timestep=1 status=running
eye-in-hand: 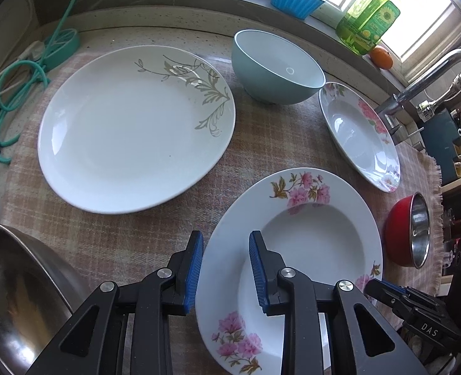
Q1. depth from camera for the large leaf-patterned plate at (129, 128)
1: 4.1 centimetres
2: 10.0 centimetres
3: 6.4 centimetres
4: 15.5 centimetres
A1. 4: 15.5 centimetres

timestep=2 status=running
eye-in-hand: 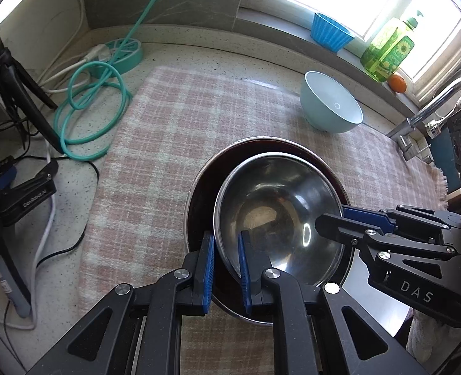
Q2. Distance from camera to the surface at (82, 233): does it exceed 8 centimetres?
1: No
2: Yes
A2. 2: Yes

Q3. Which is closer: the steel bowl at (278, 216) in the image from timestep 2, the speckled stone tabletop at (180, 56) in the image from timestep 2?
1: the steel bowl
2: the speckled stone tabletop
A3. 1: the steel bowl

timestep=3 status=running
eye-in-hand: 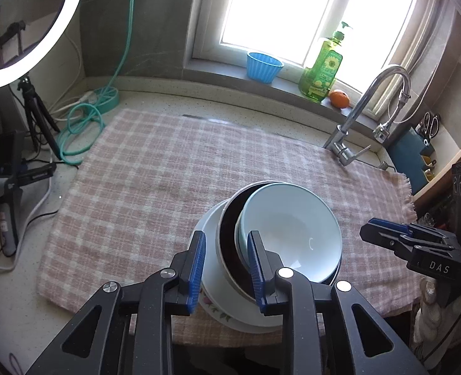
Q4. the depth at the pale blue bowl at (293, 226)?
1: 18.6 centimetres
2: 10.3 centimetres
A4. 1: 18.6 centimetres

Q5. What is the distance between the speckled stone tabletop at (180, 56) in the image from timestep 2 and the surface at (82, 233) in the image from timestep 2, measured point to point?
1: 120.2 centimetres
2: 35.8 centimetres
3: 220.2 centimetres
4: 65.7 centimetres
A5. 2: 35.8 centimetres

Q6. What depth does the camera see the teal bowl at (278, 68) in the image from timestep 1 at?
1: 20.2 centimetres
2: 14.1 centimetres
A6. 1: 20.2 centimetres

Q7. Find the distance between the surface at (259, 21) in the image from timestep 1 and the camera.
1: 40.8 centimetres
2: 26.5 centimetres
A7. 2: 26.5 centimetres

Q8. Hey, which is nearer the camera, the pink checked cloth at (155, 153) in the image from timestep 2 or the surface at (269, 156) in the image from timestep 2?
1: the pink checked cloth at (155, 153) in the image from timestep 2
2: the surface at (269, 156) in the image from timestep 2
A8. 2: the surface at (269, 156) in the image from timestep 2

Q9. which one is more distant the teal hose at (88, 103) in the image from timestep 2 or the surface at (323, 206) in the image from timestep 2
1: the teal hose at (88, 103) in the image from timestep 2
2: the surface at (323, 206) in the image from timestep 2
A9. 1: the teal hose at (88, 103) in the image from timestep 2

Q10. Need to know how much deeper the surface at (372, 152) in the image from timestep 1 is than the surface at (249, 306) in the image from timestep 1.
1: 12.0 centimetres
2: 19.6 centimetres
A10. 1: 12.0 centimetres

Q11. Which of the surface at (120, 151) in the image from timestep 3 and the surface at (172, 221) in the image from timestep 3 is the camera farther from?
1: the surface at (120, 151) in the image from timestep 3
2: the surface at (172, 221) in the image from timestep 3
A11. 1: the surface at (120, 151) in the image from timestep 3

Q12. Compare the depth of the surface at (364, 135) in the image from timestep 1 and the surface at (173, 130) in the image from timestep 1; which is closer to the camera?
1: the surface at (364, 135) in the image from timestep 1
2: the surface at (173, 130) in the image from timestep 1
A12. 2: the surface at (173, 130) in the image from timestep 1

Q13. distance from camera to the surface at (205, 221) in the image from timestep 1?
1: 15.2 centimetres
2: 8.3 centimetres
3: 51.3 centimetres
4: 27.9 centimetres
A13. 1: 15.2 centimetres

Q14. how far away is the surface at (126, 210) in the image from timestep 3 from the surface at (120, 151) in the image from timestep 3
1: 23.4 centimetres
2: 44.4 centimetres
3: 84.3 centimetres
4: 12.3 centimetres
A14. 4: 12.3 centimetres

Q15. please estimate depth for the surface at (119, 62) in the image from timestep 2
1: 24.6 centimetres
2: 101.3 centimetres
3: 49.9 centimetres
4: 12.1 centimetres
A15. 1: 24.6 centimetres

